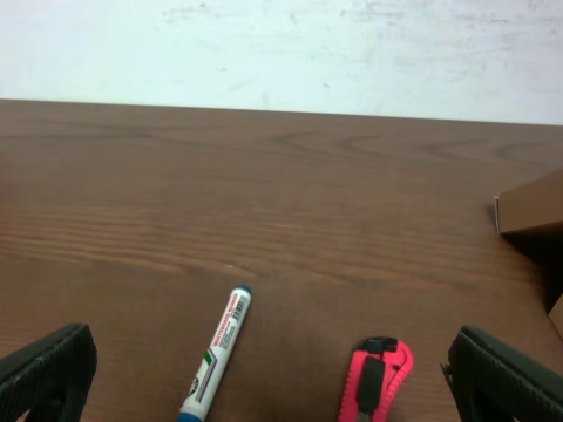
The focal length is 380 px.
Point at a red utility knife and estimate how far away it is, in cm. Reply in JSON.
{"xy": [380, 358], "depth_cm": 24.5}
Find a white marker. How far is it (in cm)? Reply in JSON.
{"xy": [196, 406], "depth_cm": 21.5}
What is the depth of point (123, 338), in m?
0.267
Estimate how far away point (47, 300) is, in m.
0.292
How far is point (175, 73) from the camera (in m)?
0.570
